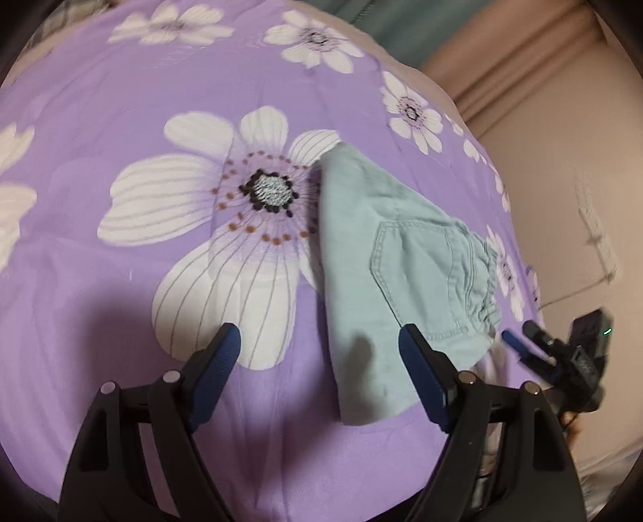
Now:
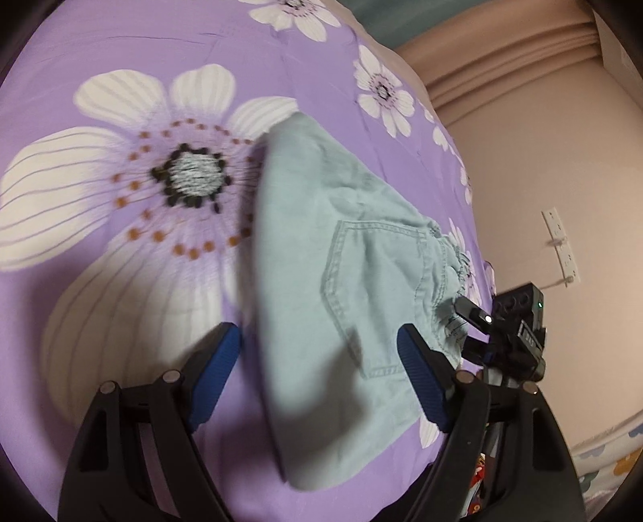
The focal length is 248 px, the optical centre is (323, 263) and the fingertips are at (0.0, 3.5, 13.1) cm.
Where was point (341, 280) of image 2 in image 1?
[384, 262]
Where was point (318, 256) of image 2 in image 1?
[365, 245]
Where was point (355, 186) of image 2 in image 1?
[391, 195]
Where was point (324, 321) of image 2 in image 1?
[373, 288]
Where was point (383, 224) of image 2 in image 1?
[415, 223]
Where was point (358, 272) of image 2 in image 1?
[397, 258]
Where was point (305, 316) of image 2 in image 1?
[358, 284]
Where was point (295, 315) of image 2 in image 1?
[352, 281]
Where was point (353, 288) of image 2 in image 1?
[394, 269]
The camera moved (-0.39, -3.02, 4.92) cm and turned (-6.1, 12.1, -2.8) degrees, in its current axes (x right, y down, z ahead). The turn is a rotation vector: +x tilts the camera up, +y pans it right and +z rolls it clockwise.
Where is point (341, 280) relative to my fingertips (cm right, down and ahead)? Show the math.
Same point in image 1: (384, 262)
Lens distortion: small
Corrected for the turn = (384, 262) rotated by (6.1, -12.1, 2.8) degrees = (331, 237)
Parallax in y = 237 - 280 = -43 px
Pixels from centre = 237 - 263 = -26 px
Depth = (focal length × move down - pixels from centre × move ahead) / parallax = (248 × (-3.02) - (-26) × 4.92) / (-43) = (-748.96 - (-127.92)) / (-43) = -621.04 / (-43) = 14.4 cm
Right of the camera = (x - centre x) × depth / focal length = (341 - 323) × 14.4 / 248 = 1.0 cm
Down from the camera = (y - centre y) × depth / focal length = (280 - 263) × 14.4 / 248 = 1.0 cm
From the fingertips = (right, down, depth) - fingertips = (1.0, 1.0, 14.4) - (0.0, 3.5, 13.1) = (1.0, -2.5, 1.3) cm
Between the fingers? no
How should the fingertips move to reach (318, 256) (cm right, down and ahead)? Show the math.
Same point in image 1: (365, 245)
Lens distortion: small
Corrected for the turn = (365, 245) rotated by (6.1, -12.1, 2.8) degrees = (314, 219)
Parallax in y = 219 - 256 = -37 px
Pixels from centre = 219 - 263 = -44 px
Depth = (focal length × move down - pixels from centre × move ahead) / parallax = (248 × (-3.02) - (-44) × 4.92) / (-37) = (-748.96 - (-216.48)) / (-37) = -532.48 / (-37) = 14.4 cm
Right of the camera = (x - centre x) × depth / focal length = (318 - 323) × 14.4 / 248 = -0.3 cm
Down from the camera = (y - centre y) × depth / focal length = (256 - 263) × 14.4 / 248 = -0.4 cm
From the fingertips = (right, down, depth) - fingertips = (-0.3, -0.4, 14.4) - (0.0, 3.5, 13.1) = (-0.3, -3.9, 1.3) cm
Between the fingers? no
